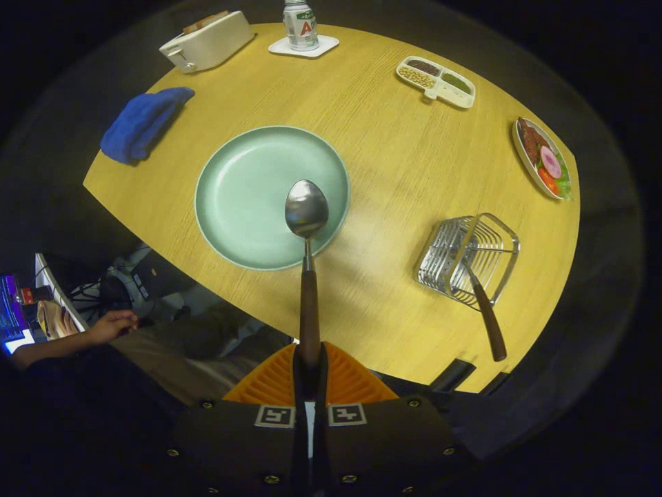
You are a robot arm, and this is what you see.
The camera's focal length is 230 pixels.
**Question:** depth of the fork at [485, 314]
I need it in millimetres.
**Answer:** The depth is 171 millimetres.

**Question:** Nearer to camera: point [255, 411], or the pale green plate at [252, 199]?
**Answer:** I'd say point [255, 411].

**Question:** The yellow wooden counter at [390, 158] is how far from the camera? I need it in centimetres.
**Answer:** Roughly 28.4 centimetres from the viewpoint.

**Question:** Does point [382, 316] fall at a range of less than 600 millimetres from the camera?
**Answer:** Yes.

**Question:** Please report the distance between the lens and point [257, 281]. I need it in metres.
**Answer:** It's roughly 0.292 metres from the lens.

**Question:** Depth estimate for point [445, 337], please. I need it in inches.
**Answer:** That's 11.2 inches.

